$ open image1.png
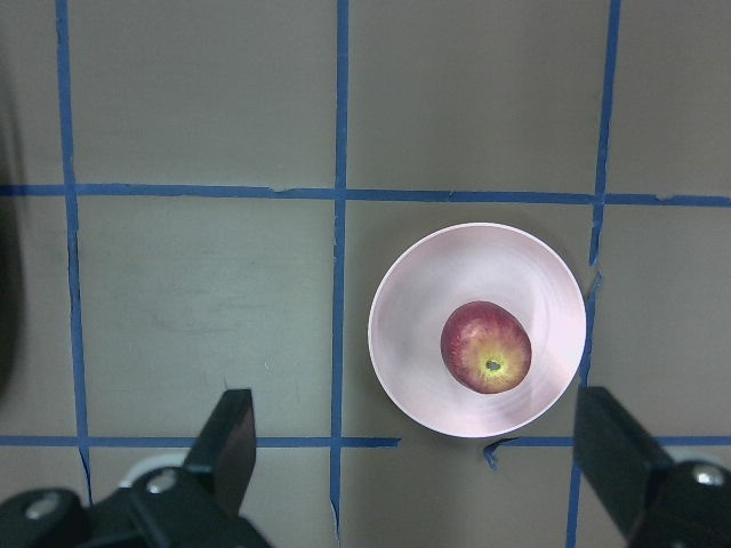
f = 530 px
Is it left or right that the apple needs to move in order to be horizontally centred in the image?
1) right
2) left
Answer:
2
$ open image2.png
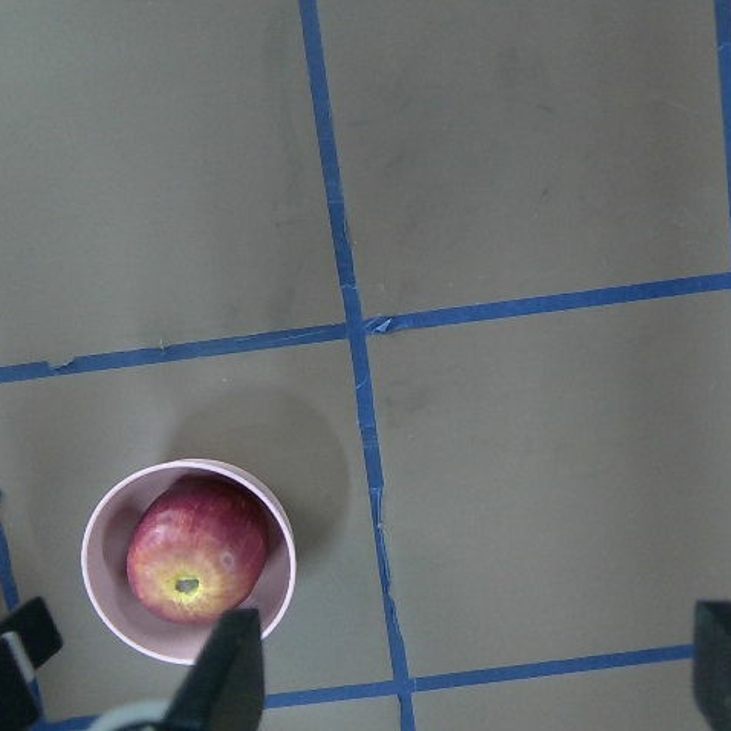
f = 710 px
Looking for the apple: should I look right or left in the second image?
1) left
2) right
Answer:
1
